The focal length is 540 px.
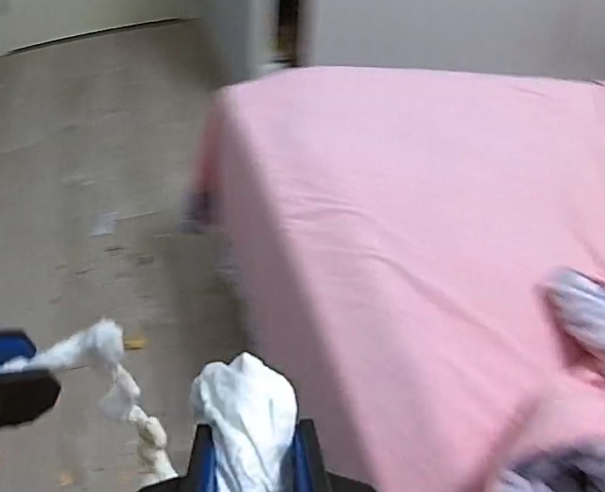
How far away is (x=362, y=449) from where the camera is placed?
464 millimetres

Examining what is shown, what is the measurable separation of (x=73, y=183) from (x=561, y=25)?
67.90 inches

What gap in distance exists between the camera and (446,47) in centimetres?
163.7

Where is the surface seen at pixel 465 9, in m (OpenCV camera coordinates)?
(0.529, -0.765, 1.543)

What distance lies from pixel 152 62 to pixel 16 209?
857 millimetres

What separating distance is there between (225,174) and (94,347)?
0.796 meters

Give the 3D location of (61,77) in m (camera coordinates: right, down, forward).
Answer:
(-0.885, -0.659, 1.807)

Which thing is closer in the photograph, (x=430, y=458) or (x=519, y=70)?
(x=430, y=458)

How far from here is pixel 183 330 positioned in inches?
42.77

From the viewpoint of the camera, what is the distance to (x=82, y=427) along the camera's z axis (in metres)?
0.912

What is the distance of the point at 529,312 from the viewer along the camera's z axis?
578 mm

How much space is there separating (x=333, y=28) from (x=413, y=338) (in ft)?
3.990

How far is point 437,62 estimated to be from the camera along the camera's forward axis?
1669 mm

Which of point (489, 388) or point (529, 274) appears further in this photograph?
point (529, 274)

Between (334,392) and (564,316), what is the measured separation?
0.284m

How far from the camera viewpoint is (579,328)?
0.535 m

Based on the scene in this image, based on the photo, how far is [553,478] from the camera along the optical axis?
368mm

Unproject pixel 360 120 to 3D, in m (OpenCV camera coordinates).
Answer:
(0.090, -0.193, 0.800)

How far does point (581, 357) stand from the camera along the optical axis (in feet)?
1.764

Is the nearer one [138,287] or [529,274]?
[529,274]

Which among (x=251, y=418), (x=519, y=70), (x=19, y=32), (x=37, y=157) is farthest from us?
(x=19, y=32)

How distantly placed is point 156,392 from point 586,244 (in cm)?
80.2

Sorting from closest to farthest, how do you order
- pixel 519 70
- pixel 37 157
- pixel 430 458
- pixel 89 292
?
pixel 430 458
pixel 89 292
pixel 37 157
pixel 519 70
